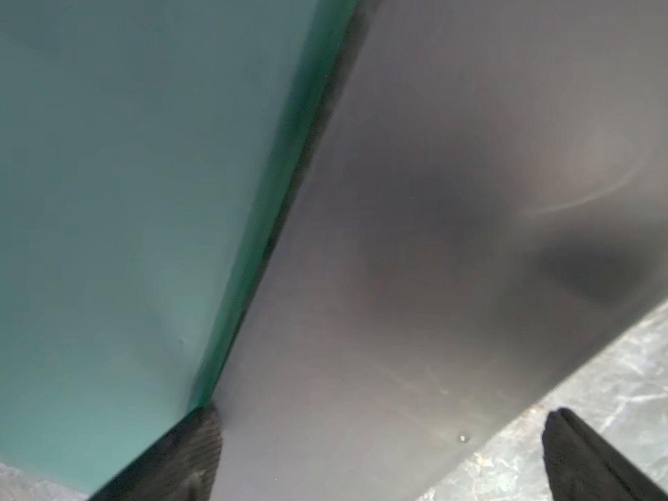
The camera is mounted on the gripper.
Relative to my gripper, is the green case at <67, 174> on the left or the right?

Left

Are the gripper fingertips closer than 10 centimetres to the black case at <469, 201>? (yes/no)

Yes

